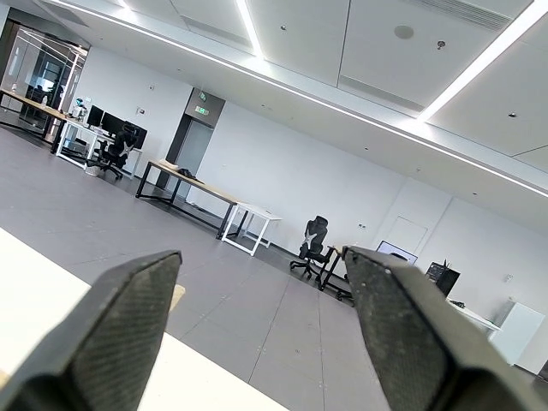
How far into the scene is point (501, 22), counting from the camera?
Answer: 1.652 meters
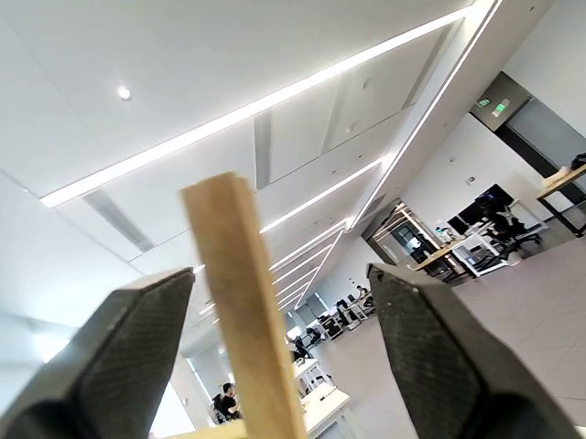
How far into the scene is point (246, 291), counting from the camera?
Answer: 0.099 meters
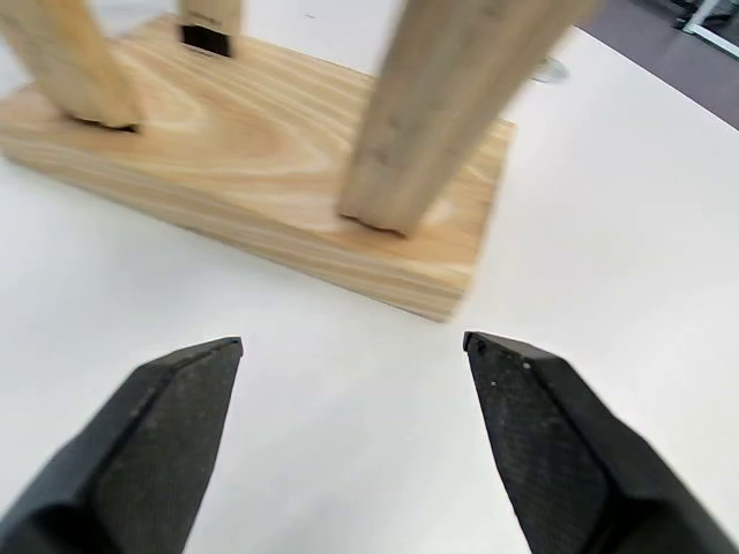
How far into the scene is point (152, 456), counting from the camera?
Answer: 0.061 meters
